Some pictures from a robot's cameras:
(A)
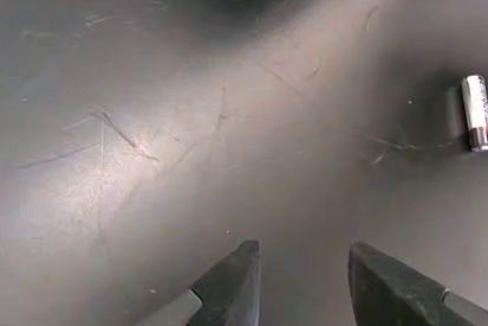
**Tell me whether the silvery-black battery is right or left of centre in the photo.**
Right

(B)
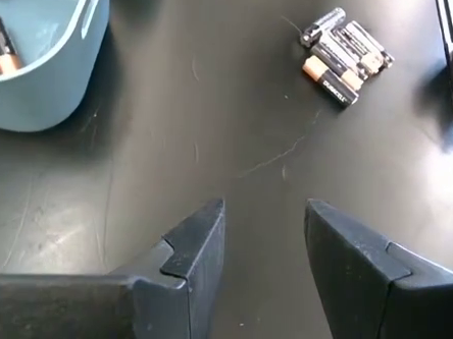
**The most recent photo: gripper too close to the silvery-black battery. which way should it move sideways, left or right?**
Left

